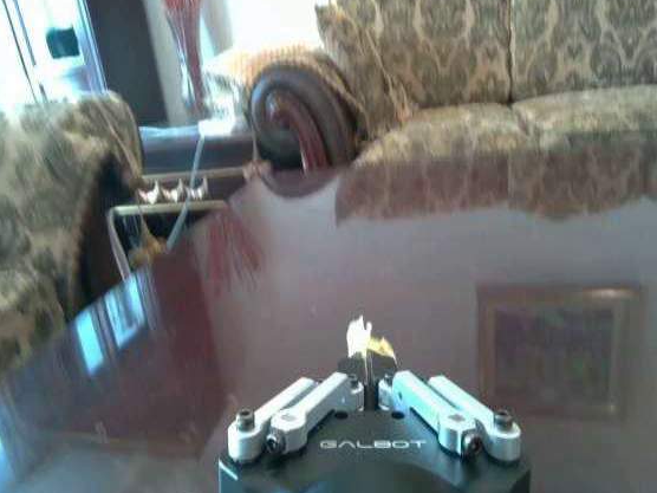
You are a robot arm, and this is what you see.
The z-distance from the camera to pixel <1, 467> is 24.3 centimetres.
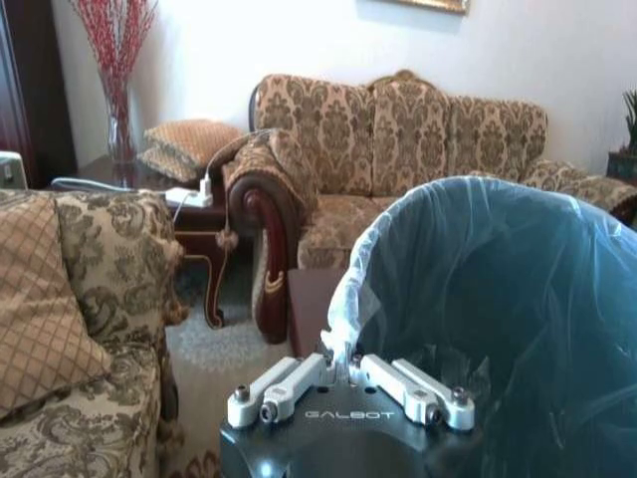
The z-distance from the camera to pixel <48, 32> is 180.5 centimetres.
